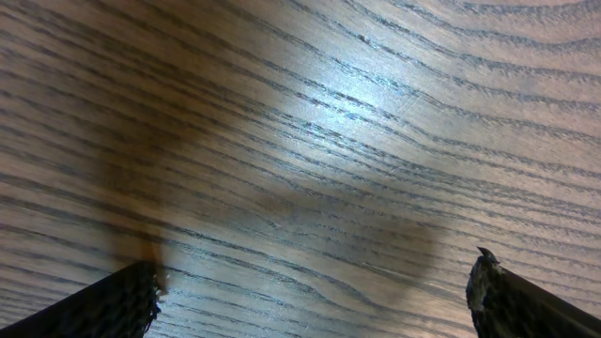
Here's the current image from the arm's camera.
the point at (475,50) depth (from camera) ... 9.3 centimetres
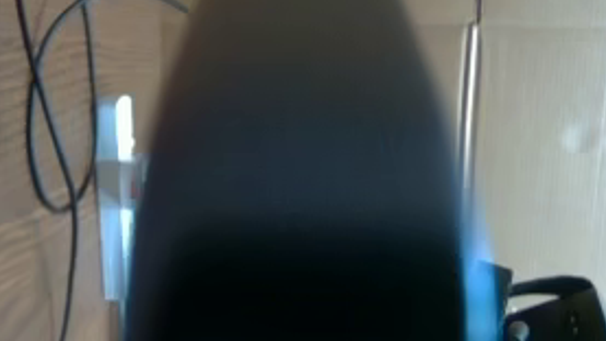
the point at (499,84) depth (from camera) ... 102.9 centimetres
